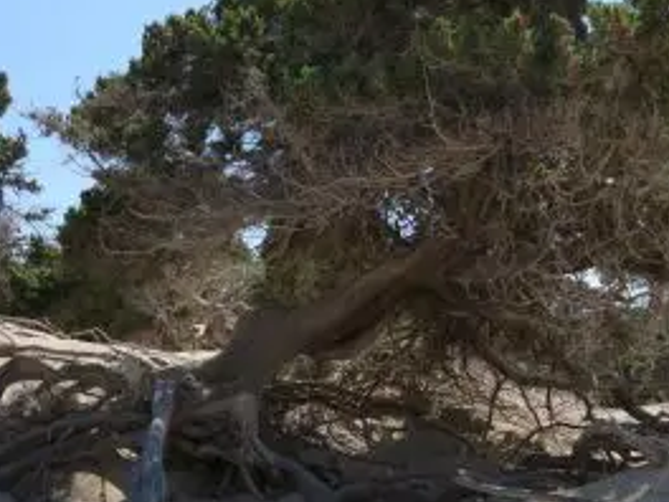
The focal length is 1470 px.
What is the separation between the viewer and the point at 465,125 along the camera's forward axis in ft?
27.5

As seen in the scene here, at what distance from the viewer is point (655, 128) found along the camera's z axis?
8.31m

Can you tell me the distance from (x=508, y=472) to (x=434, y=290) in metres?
1.33

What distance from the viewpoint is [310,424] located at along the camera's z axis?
36.7 feet

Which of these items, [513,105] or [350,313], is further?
[350,313]

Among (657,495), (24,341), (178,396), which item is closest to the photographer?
(657,495)

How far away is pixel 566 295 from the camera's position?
30.2ft

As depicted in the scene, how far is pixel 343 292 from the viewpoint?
9839 mm

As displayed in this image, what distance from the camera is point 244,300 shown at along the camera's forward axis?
10.4 metres

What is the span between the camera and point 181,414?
950 centimetres

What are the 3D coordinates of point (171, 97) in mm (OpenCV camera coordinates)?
(-1101, -1031, 9841)

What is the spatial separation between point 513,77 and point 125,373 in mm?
3425

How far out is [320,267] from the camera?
9770mm

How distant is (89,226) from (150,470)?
111 inches

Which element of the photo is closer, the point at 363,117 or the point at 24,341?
the point at 363,117

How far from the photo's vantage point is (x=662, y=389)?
9852 millimetres

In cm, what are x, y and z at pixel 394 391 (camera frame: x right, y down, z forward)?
(46, 111, 1157)

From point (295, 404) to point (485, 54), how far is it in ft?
12.6

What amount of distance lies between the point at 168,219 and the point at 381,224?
1.38 metres

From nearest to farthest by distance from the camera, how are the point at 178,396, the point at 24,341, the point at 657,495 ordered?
the point at 657,495 < the point at 178,396 < the point at 24,341

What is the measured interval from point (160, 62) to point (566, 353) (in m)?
3.35

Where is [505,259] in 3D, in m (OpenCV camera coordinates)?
(1.06, 0.06, 9.30)

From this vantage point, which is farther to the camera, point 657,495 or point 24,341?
point 24,341
